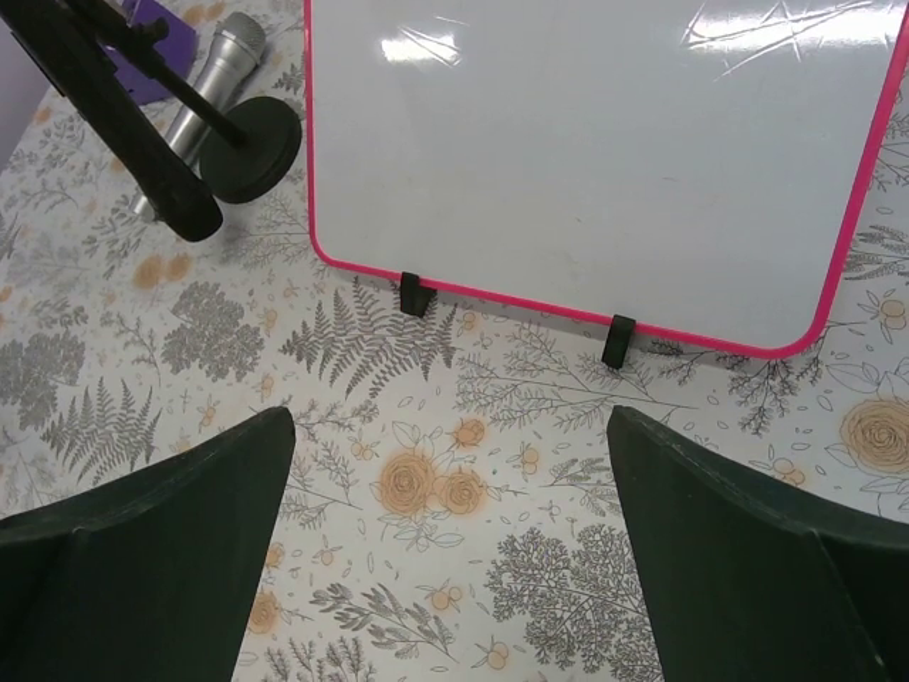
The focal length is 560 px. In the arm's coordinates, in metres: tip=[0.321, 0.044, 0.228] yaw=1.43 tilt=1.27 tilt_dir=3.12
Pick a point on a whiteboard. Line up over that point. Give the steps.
Whiteboard: at (658, 164)
Going straight down, the gripper lands at: (585, 499)
Gap right in the image ≈ 0.067 m
Gap up in the image ≈ 0.162 m
Image right, in the arm's axes = (cos(yaw), sin(yaw)) = (cos(1.43), sin(1.43)) = (0.140, 0.990)
Image up, in the arm's axes = (-sin(yaw), cos(yaw)) = (-0.990, 0.140)
Move = gap right × image right + gap up × image up = 0.067 × (0.140, 0.990) + 0.162 × (-0.990, 0.140) = (-0.151, 0.089) m
New position = tip + move = (0.321, 0.044) + (-0.151, 0.089) = (0.170, 0.133) m
Length of the move = √((-0.151)² + 0.089²) = 0.175 m
Lined up already (within 0.02 m)? 0.175 ≥ 0.02, so no
